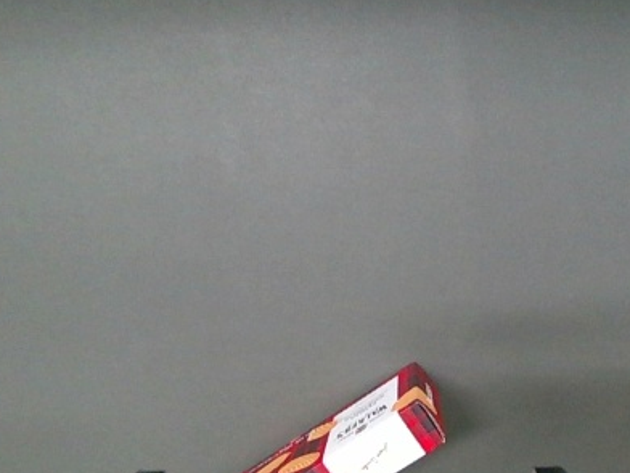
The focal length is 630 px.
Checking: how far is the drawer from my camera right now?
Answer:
The camera can't see the drawer from here.
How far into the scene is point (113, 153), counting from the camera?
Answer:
In this image, the depth of point (113, 153) is roughly 57.0 cm.
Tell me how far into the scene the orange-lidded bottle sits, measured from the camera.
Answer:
I'd need a view that shows the orange-lidded bottle, and this one doesn't.
